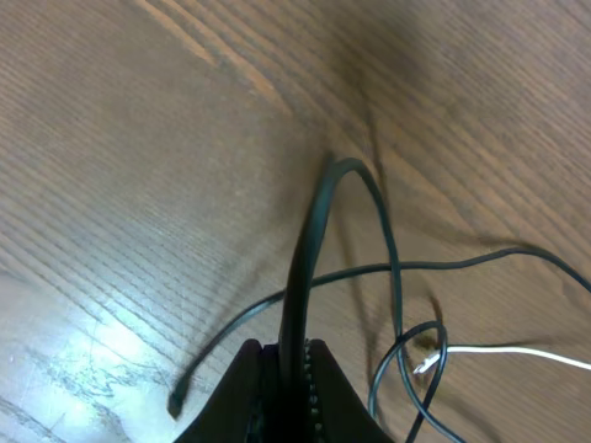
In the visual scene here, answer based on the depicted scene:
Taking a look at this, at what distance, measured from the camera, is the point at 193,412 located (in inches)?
10.28

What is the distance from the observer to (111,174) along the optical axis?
25.5 cm

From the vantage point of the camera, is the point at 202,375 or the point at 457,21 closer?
the point at 202,375

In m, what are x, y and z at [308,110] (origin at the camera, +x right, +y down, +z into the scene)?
(0.009, -0.077, 0.278)

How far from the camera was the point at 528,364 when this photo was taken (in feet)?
0.987

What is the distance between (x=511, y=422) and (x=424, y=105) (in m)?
0.244

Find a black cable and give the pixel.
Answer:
(308, 234)

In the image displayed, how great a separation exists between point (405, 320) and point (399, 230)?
6.4 cm

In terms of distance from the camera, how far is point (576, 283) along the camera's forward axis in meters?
0.309

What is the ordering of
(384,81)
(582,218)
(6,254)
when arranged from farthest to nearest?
(582,218) → (384,81) → (6,254)

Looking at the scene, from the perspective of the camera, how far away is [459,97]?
297mm

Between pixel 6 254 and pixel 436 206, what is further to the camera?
pixel 436 206

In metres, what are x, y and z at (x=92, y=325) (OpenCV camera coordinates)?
(-0.130, 0.067, 0.252)

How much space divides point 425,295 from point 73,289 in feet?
0.781

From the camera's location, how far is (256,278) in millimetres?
269

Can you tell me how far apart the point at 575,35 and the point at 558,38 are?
0.016 meters

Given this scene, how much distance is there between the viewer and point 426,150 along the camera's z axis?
291mm

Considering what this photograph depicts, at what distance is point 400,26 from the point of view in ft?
0.953
